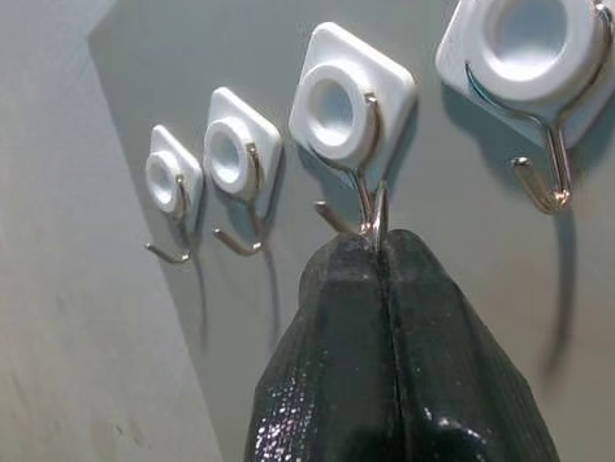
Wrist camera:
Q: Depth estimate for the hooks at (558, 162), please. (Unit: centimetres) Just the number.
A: 11.8
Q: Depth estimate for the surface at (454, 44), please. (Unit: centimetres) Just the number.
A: 12.5
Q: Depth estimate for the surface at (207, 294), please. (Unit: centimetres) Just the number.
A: 27.7
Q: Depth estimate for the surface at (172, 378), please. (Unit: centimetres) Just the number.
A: 34.7
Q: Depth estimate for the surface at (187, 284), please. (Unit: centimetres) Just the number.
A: 29.3
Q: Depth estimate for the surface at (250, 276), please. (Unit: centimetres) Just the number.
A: 24.0
